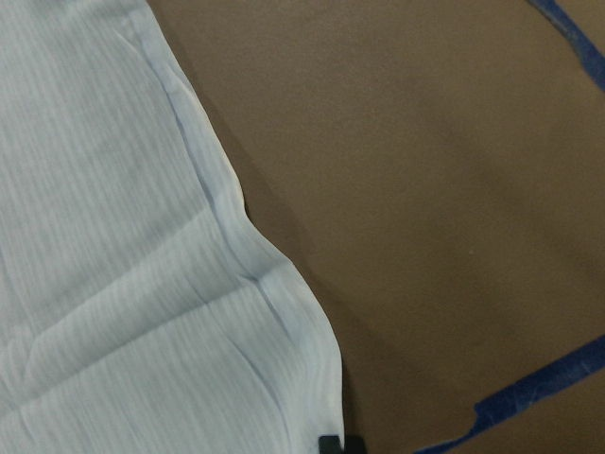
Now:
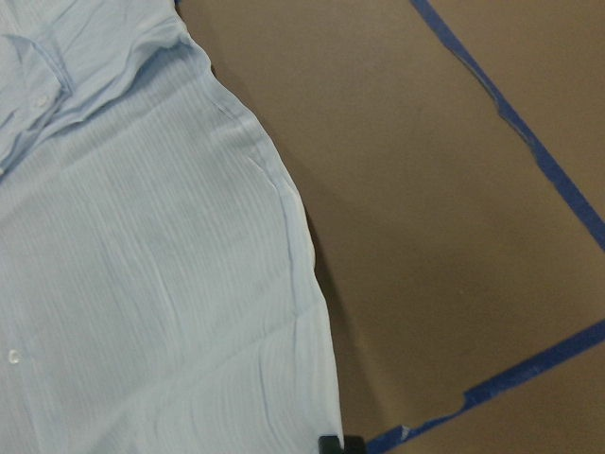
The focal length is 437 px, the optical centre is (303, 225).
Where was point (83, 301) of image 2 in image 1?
out of view
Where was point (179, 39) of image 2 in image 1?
out of view
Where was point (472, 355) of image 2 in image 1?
[487, 346]
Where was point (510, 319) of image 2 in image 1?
[545, 291]
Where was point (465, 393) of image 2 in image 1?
[477, 406]
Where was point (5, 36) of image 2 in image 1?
out of view
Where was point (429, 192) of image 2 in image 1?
[423, 108]
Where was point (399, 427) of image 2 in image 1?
out of view
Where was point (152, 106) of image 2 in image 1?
out of view
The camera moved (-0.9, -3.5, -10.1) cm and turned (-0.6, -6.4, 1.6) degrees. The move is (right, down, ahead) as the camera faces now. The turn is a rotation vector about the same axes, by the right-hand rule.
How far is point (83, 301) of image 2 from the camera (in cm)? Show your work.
Same point in image 1: out of view, so can't triangulate
Estimated depth ≈ 36.3 cm
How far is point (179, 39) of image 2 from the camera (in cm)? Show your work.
Same point in image 1: out of view, so can't triangulate
Estimated depth ≈ 37.6 cm
